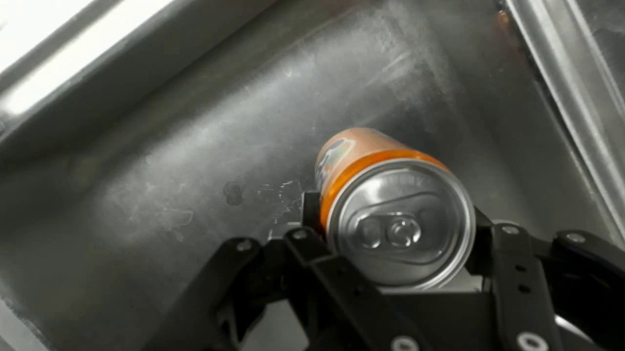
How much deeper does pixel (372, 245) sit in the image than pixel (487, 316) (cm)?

5.0

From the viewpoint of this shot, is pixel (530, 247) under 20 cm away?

yes

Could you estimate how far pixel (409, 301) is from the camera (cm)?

9.4

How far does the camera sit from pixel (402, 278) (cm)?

13.8

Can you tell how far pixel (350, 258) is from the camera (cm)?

13.8

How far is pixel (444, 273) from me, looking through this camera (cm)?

13.7

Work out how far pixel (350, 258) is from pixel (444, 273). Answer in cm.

3.6

